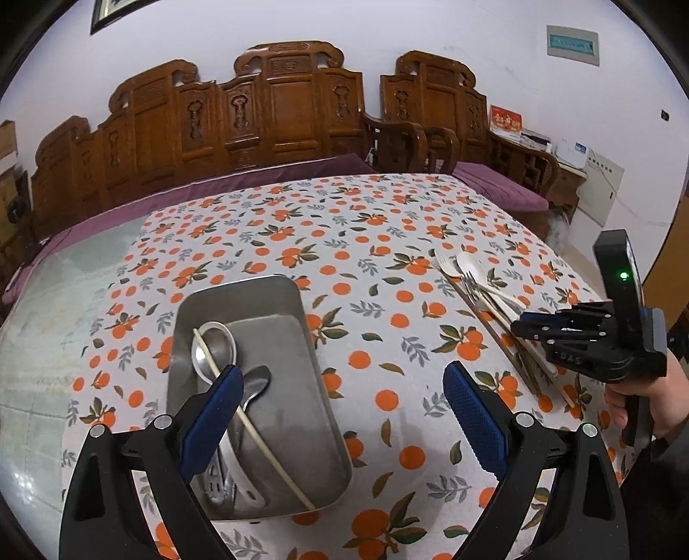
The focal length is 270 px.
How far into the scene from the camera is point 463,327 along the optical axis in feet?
0.905

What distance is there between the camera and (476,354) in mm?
248

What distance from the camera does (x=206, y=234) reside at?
42.2cm

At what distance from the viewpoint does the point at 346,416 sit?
206mm

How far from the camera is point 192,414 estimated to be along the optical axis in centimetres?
7.2

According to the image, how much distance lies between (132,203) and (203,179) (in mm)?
378

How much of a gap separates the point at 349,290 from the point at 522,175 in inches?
53.06

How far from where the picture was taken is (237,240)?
1.325 feet

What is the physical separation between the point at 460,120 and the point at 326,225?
4.370 feet

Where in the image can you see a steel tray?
(314, 371)

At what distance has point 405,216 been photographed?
0.465 metres

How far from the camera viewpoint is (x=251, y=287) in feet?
0.831

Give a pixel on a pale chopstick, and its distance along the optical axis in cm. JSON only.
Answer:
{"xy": [257, 437], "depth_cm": 17.9}

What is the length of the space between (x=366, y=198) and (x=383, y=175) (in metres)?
0.182

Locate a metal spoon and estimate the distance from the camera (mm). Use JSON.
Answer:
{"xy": [214, 347], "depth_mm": 235}

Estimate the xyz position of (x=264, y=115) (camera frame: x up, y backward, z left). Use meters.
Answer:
(0.814, -0.975, 0.364)

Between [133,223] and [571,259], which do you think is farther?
[571,259]

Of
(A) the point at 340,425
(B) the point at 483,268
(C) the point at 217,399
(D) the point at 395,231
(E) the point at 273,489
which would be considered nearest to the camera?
(C) the point at 217,399

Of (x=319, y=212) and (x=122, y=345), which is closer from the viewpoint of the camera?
(x=122, y=345)

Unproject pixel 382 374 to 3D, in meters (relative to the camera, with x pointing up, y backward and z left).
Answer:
(-0.076, -0.235, -0.035)
